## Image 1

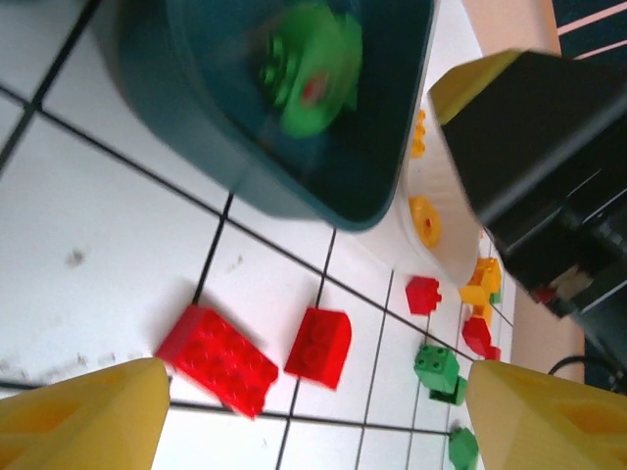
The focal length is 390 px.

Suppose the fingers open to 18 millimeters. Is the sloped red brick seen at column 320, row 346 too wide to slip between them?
Yes.
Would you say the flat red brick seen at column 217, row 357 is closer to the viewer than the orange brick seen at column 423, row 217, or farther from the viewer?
closer
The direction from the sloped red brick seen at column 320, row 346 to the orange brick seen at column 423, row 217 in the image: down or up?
up
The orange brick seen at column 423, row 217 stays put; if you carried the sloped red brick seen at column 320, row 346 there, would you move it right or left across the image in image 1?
right
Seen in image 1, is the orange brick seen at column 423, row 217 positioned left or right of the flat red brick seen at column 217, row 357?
right
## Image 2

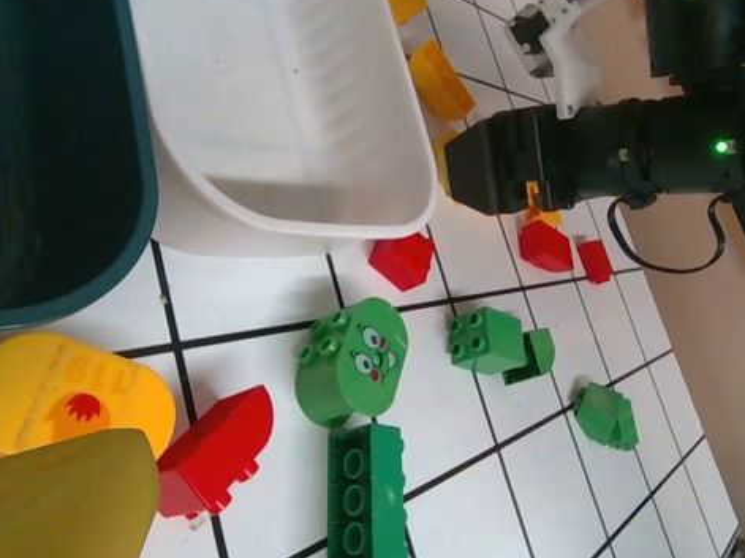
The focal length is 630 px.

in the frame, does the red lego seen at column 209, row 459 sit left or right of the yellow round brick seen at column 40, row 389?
right
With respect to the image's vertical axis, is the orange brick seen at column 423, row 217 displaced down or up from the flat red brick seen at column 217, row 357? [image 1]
up
